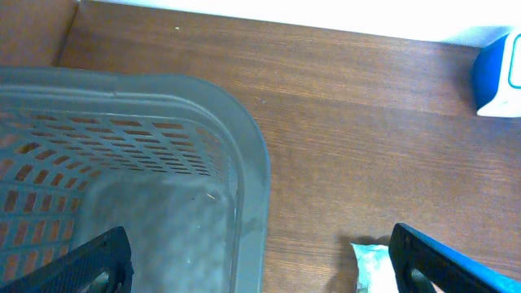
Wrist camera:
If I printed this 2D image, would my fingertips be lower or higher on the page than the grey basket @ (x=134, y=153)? lower
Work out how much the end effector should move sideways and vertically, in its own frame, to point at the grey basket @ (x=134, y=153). left by 0.152 meters, down by 0.074 meters
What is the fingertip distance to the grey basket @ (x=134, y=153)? ~0.270 meters
